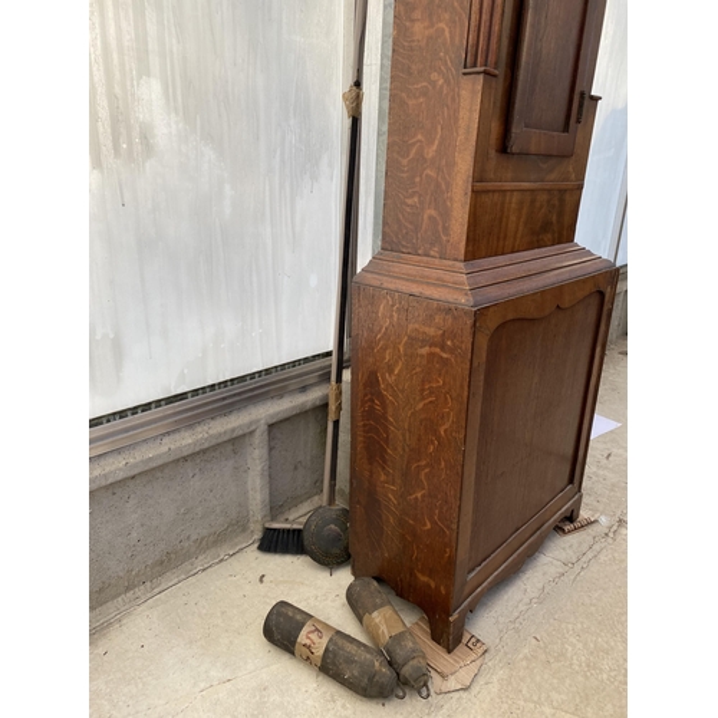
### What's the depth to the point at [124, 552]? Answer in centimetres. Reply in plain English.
The z-distance from the camera to the point at [124, 552] is 127.7 cm.

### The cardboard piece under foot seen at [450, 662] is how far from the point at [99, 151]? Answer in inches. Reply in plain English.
The point at [99, 151] and the cardboard piece under foot seen at [450, 662] are 38.2 in apart.

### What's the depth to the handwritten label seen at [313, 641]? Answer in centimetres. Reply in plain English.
In this image, the depth of the handwritten label seen at [313, 641] is roughly 116.3 cm.

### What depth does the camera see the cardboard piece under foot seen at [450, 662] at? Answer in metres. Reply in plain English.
Looking through the camera, the cardboard piece under foot seen at [450, 662] is about 1.199 m away.

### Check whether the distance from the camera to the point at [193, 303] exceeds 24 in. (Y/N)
Y.

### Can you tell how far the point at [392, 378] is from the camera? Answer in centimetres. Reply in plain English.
The z-distance from the camera to the point at [392, 378] is 115.3 cm.

